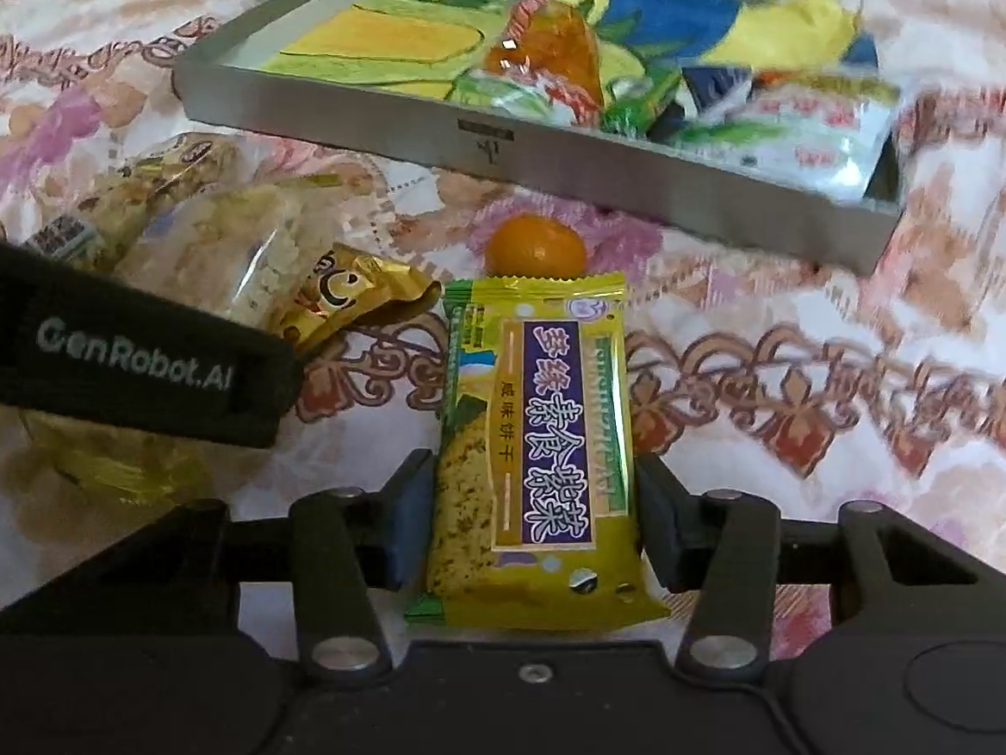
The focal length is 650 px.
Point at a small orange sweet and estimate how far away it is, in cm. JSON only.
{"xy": [536, 244], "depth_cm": 20.9}
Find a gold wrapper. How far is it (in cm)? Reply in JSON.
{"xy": [356, 296], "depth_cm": 20.2}
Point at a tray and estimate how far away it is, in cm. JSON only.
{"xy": [570, 166], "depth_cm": 24.6}
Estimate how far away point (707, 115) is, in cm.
29.4
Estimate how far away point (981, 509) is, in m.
0.16
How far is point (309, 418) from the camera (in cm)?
17.8
